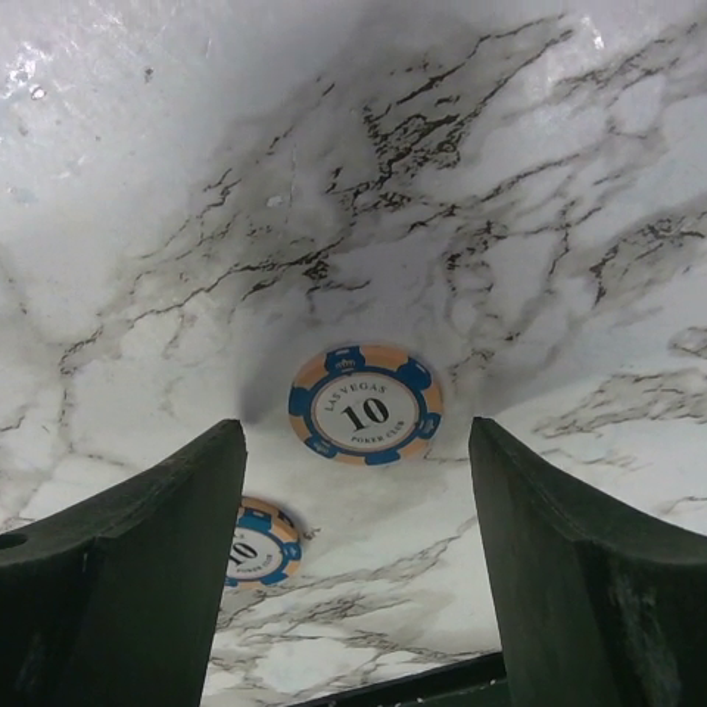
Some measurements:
What distance is the chip at (366,404) from the camera at? (Unit: inches) Roughly is fine. Tell me briefly.
The chip at (366,404) appears at a camera distance of 6 in.

